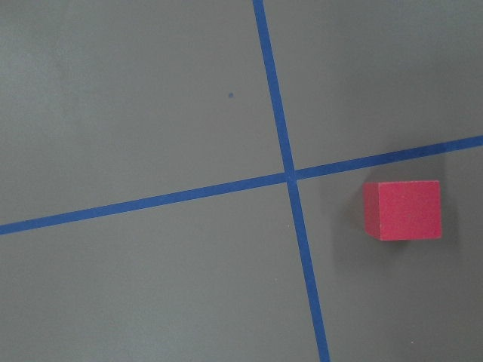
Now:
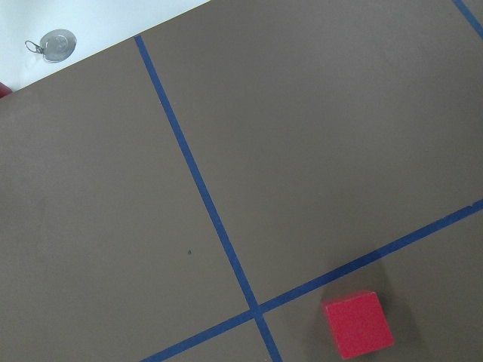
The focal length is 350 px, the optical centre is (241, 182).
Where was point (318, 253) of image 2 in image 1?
[376, 131]
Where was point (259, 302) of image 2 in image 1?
[296, 168]
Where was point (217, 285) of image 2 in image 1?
[254, 139]
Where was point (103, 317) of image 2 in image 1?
[120, 143]
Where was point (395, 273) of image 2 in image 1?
[455, 172]
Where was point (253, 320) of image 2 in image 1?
[284, 184]
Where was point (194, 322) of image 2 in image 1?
[220, 171]
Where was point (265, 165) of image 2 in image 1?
[344, 13]
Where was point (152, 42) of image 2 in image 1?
out of view
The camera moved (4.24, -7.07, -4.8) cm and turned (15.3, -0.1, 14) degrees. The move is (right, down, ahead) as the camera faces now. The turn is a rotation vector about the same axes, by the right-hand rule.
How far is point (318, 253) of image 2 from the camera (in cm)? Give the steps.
In image 1: (376, 131)
Lens distortion: small
With the camera's turn undone = (376, 131) rotated by (-15.3, 0.1, -14) degrees = (370, 193)
Shift in y = 193 - 253 = -60 px
Pixels from centre = 193 - 182 = 11 px
Depth = (focal length * move down - pixels from centre * move ahead) / shift = (350 * (-7.07) - 11 * (-4.8)) / (-60) = (-2474.5 - (-52.8)) / (-60) = -2421.7 / (-60) = 40.4 cm
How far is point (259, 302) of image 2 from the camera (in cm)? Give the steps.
In image 1: (296, 168)
Lens distortion: small
With the camera's turn undone = (296, 168) rotated by (-15.3, 0.1, -14) degrees = (304, 248)
Shift in y = 248 - 302 = -54 px
Pixels from centre = 248 - 182 = 66 px
Depth = (focal length * move down - pixels from centre * move ahead) / shift = (350 * (-7.07) - 66 * (-4.8)) / (-54) = (-2474.5 - (-316.8)) / (-54) = -2157.7 / (-54) = 40.0 cm
